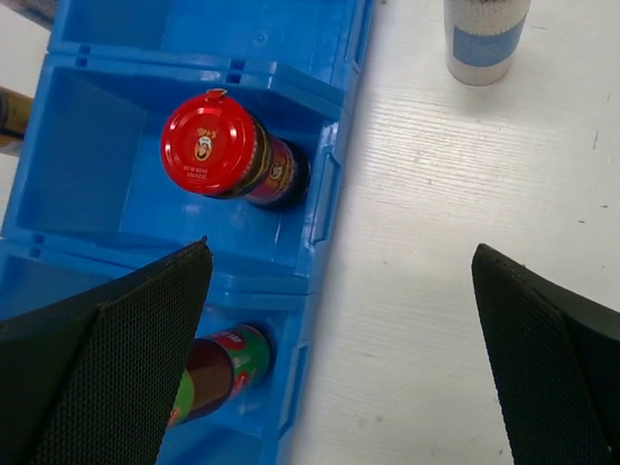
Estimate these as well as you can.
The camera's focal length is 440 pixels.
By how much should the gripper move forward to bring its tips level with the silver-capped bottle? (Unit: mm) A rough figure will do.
Approx. 186mm.
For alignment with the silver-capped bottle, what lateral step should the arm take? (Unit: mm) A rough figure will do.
87mm right.
